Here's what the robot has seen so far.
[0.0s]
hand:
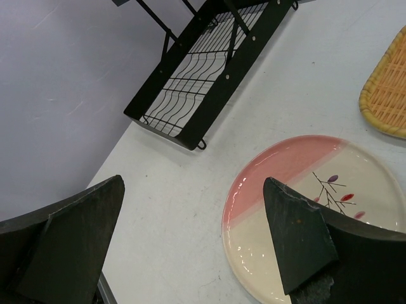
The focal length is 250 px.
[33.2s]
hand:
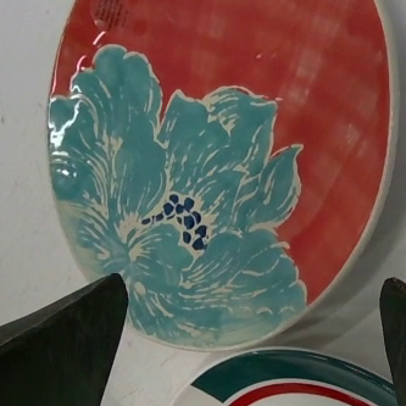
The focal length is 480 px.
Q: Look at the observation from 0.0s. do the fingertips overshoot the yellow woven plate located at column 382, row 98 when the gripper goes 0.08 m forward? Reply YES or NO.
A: NO
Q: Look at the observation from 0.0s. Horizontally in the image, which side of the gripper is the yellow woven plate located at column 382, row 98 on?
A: right
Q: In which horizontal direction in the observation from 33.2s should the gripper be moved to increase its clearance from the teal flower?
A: right
